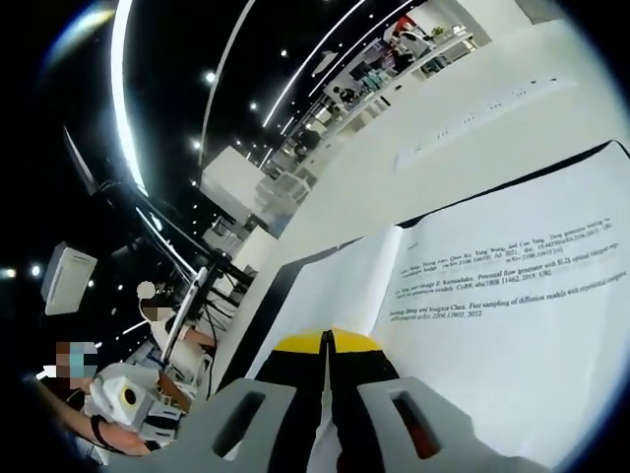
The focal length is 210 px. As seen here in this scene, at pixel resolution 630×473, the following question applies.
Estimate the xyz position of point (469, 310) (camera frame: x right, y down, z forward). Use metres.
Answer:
(0.063, 0.030, 0.070)

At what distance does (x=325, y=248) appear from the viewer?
0.279 m

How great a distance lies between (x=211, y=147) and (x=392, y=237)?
15.936 ft

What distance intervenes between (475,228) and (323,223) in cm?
28.3

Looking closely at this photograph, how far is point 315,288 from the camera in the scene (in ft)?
0.727

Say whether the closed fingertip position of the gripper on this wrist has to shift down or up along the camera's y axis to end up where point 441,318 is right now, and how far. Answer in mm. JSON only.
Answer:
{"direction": "up", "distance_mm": 26}

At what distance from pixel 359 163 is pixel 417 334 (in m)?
0.410

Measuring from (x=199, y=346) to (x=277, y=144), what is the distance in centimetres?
469.7

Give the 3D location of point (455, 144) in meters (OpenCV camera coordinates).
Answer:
(0.140, -0.102, 0.170)

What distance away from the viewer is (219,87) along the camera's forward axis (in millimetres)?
2475

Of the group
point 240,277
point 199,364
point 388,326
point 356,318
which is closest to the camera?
point 388,326

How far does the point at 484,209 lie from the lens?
92 mm

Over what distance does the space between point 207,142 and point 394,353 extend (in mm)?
4751

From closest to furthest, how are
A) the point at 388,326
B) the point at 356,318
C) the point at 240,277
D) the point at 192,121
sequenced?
the point at 388,326
the point at 356,318
the point at 240,277
the point at 192,121

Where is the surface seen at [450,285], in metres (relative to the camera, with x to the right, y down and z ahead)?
(0.062, 0.022, 0.087)

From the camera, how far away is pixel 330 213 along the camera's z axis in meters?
0.364

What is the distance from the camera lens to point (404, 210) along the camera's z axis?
18.2cm

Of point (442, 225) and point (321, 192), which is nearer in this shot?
point (442, 225)

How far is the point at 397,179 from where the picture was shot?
0.233m

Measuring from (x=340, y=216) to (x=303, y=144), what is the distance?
4650mm

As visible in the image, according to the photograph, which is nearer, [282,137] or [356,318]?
[356,318]

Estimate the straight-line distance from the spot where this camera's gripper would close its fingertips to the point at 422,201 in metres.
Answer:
0.134

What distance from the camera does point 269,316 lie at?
0.925 feet

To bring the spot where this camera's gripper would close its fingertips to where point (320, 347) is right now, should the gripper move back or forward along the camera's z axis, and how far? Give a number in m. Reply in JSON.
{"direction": "back", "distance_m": 0.036}

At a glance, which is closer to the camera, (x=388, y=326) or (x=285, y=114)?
(x=388, y=326)

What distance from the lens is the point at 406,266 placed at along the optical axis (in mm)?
123

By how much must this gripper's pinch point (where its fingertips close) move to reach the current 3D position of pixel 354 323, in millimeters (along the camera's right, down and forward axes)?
(17, -7, 4)
